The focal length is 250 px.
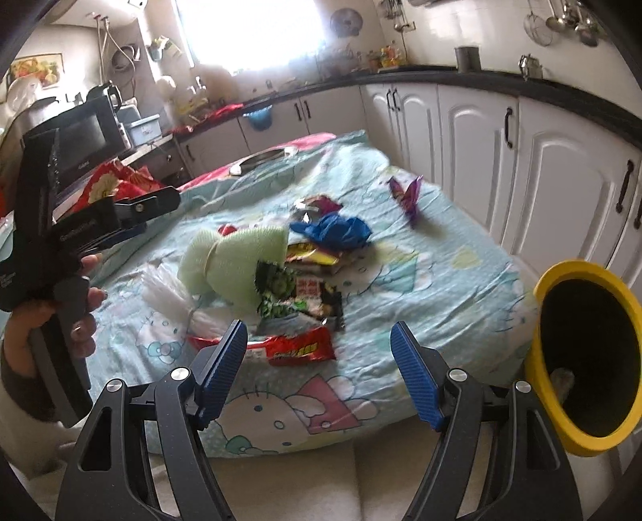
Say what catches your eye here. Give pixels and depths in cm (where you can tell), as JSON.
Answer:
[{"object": "pale blue bedsheet", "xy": [421, 256], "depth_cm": 23.8}, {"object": "microwave", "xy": [76, 136]}]

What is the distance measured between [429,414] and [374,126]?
167.3cm

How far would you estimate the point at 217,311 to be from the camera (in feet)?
0.683

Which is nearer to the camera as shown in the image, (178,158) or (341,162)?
(341,162)

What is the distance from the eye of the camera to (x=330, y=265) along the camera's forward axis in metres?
0.234

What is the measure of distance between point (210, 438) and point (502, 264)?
0.315m

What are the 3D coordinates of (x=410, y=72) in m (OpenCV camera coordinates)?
(0.393, -0.818, 0.765)

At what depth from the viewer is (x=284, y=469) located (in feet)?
0.464

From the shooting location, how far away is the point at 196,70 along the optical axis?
136.3 centimetres

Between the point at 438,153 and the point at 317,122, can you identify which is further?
the point at 317,122

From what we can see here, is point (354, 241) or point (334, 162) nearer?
point (354, 241)

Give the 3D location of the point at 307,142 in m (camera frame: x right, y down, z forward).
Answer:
(-0.034, -0.362, 0.675)

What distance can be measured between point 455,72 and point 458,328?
0.852 metres

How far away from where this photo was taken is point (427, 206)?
11.63 inches

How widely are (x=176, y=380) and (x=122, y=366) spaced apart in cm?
25.5

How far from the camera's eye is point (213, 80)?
145.6 cm

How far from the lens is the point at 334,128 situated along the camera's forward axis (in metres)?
1.470

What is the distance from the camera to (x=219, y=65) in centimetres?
140.3
